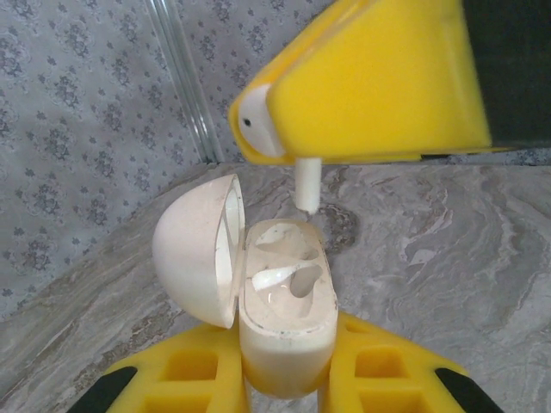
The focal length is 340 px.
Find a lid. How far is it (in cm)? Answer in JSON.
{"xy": [200, 231], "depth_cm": 6.6}
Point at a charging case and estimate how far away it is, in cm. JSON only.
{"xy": [272, 273], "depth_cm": 7.7}
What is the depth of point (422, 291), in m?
0.351
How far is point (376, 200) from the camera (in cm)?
50.6
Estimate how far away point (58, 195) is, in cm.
53.0
